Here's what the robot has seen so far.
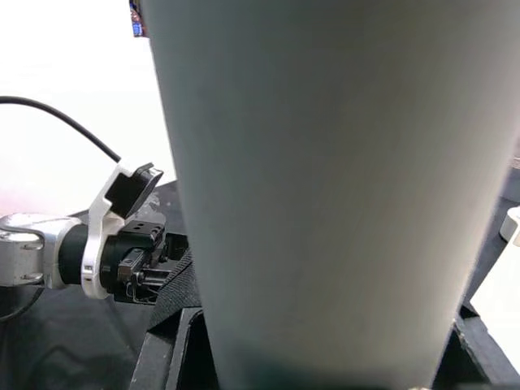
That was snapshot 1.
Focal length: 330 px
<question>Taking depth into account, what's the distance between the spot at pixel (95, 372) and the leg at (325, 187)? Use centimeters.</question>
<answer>The distance is about 33.4 cm.</answer>
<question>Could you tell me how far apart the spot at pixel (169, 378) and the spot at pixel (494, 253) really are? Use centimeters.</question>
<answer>About 50.4 cm.</answer>
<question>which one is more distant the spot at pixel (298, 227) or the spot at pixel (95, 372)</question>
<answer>The spot at pixel (95, 372) is further away.</answer>
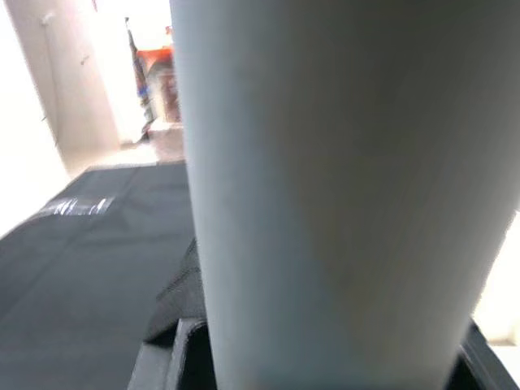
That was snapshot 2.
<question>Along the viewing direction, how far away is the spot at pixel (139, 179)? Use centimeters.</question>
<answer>Looks like 77.6 cm.</answer>
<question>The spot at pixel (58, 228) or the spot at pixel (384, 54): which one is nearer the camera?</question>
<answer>It looks like the spot at pixel (384, 54) is nearer.</answer>
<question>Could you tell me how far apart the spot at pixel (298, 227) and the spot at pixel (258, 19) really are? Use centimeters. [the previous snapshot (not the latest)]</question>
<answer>~2.5 cm</answer>
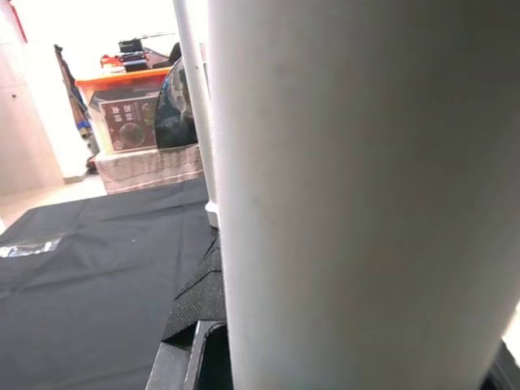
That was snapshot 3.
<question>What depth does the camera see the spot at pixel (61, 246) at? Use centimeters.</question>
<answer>Depth: 61.2 cm.</answer>
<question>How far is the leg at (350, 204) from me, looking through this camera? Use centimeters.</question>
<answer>Approximately 4.2 cm.</answer>
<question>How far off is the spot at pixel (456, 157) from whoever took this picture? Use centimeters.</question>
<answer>It's about 3.9 cm away.</answer>
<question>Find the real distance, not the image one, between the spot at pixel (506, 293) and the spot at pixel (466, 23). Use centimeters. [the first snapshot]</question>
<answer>Looks like 44.8 cm.</answer>
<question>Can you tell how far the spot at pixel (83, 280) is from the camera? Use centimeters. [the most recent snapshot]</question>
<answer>It's roughly 49.8 cm from the lens.</answer>
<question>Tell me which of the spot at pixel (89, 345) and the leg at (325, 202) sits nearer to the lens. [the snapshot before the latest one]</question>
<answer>Should be the leg at (325, 202).</answer>
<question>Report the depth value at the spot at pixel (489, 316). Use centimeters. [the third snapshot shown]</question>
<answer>About 5.0 cm.</answer>
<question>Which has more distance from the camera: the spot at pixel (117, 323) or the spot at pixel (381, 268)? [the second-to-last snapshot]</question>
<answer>The farther one is the spot at pixel (117, 323).</answer>
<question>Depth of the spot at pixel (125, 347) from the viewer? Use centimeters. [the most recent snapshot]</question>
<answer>Its depth is about 36.6 cm.</answer>
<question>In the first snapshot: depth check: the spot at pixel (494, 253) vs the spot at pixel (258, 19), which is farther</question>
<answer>The spot at pixel (494, 253) is the more distant one.</answer>
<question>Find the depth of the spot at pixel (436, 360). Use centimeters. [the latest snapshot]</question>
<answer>5.3 cm from the camera.</answer>
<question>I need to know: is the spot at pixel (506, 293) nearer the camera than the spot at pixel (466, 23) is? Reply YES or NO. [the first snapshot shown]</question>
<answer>NO</answer>
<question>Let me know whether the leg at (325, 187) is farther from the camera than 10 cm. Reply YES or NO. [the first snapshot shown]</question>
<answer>NO</answer>
